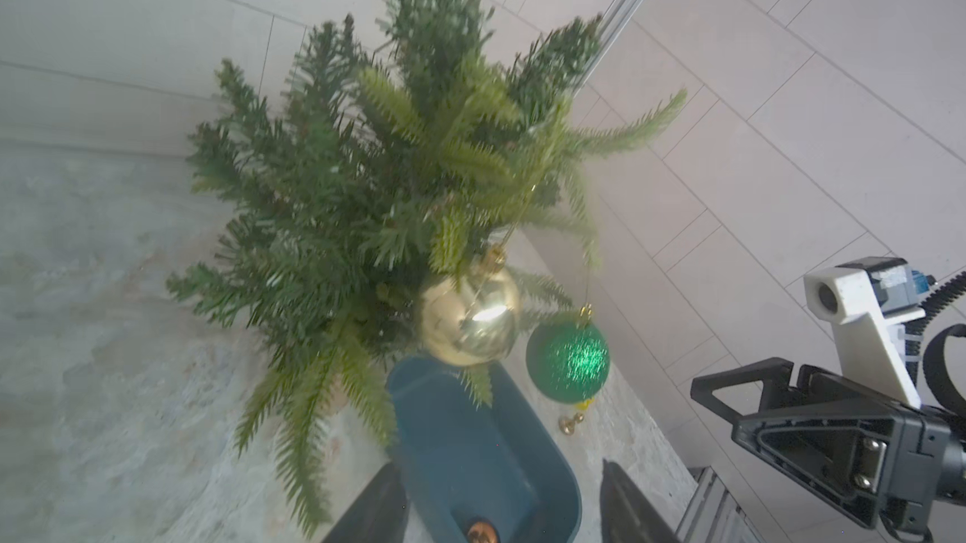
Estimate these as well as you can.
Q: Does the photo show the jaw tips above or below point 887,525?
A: The jaw tips appear above point 887,525 in the photo.
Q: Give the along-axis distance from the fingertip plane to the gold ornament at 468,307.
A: 9.7 centimetres ahead.
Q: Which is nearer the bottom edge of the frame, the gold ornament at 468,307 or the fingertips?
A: The fingertips are nearer the bottom of the frame than the gold ornament at 468,307.
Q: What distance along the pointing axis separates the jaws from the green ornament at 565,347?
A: Roughly 13.3 centimetres.
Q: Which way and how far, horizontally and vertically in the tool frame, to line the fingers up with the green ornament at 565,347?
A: Move the gripper 4.0 centimetres to the right and 7.1 centimetres down.
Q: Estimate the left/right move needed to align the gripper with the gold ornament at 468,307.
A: 1.8 centimetres to the left, more or less.
